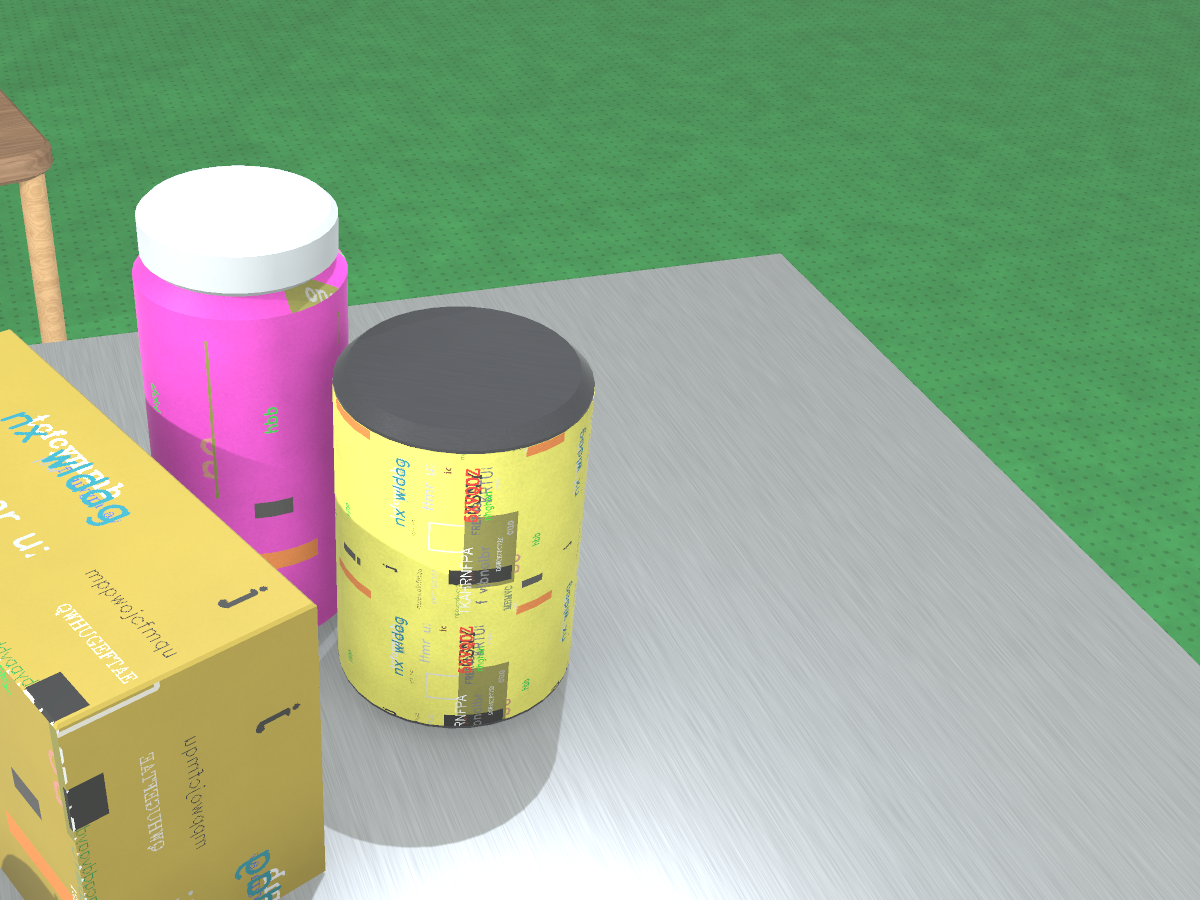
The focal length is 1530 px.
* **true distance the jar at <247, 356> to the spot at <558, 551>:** 4 in
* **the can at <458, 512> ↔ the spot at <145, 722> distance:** 4 in
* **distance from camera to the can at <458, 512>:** 16 in
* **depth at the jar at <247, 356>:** 17 in
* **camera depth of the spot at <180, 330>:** 17 in
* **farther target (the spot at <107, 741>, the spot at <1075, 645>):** The spot at <1075, 645>
